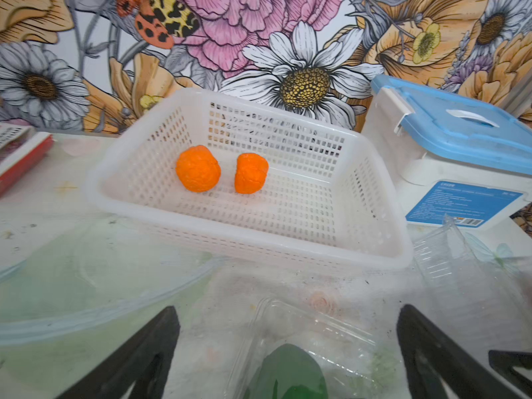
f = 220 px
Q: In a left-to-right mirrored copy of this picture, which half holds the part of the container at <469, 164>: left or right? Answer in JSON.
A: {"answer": "left"}
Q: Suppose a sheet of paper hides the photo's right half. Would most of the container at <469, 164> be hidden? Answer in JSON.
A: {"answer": "yes"}
